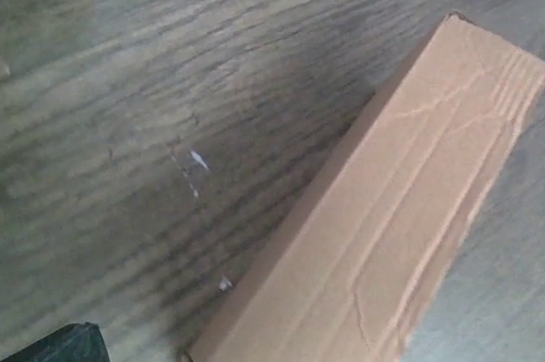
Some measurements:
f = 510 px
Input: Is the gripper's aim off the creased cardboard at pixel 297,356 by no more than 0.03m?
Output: no
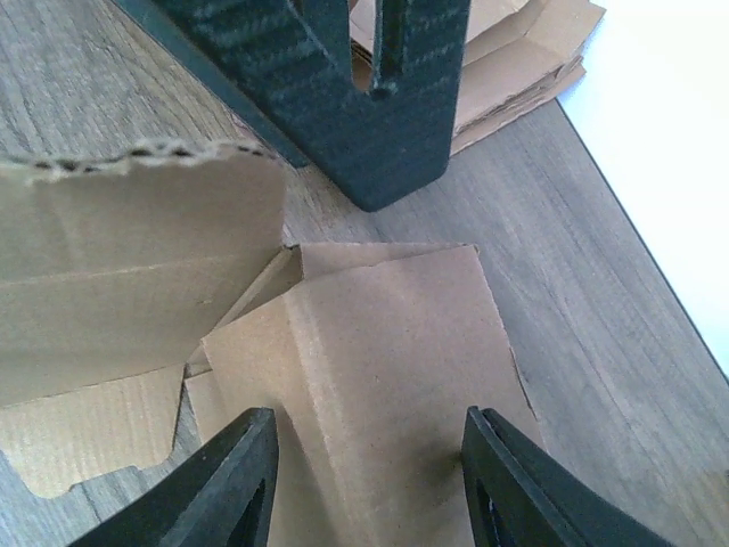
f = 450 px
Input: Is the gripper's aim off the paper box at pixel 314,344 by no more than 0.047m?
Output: yes
